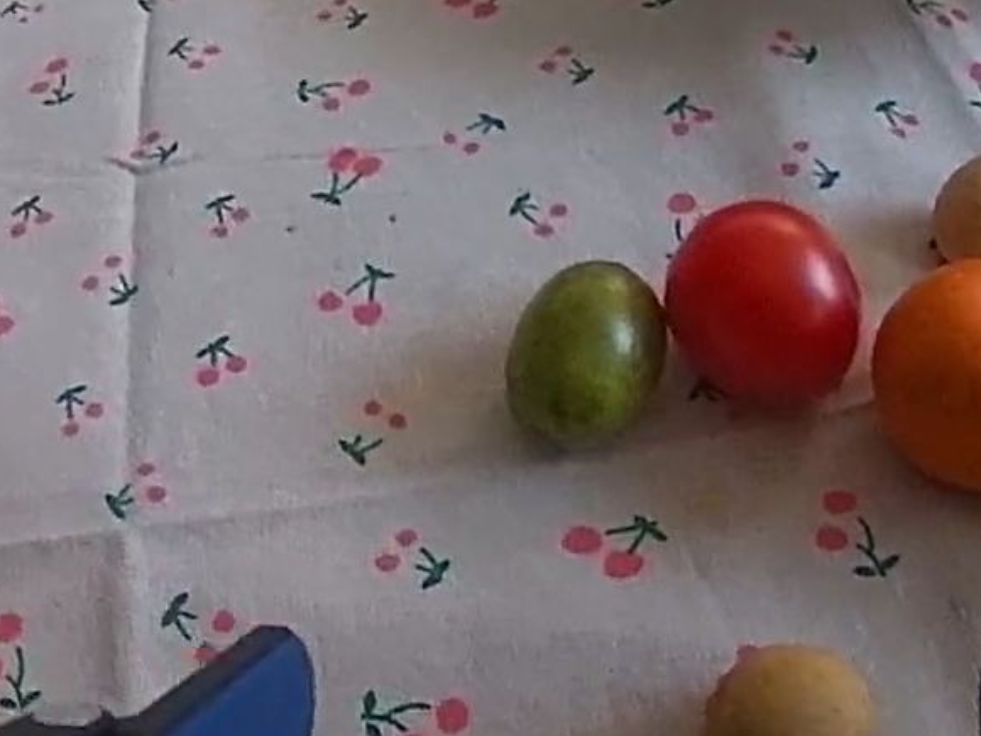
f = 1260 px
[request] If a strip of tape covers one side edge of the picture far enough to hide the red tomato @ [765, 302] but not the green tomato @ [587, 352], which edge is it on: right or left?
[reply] right
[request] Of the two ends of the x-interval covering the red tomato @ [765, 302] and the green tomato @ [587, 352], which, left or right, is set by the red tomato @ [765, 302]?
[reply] right
